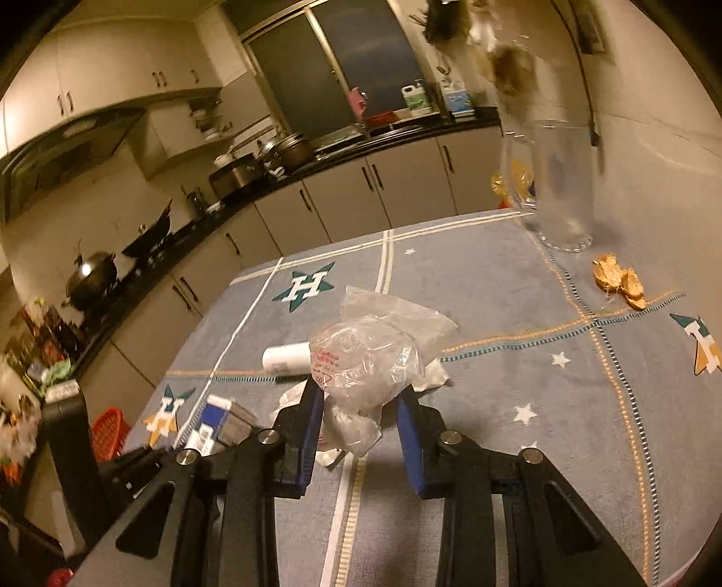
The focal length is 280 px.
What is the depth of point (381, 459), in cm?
17.2
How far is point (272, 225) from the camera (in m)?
1.57
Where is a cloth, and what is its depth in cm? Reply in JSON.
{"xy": [550, 363], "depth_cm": 17.2}
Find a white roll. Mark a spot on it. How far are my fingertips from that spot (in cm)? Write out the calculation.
Where the fingertips would meet: pixel (358, 388), depth ≈ 12.9 cm
White roll: pixel (289, 359), depth ≈ 25.0 cm
Ahead = object depth − fingertip depth = 25.0 − 12.9 = 12.1 cm
Right of the fingertips ≈ -6.3 cm
Down from the fingertips ≈ 0.8 cm
Distance = √(ahead² + right² + down²) = √(12.1² + (-6.3)² + 0.8²) = 13.7 cm
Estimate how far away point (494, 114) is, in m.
0.96
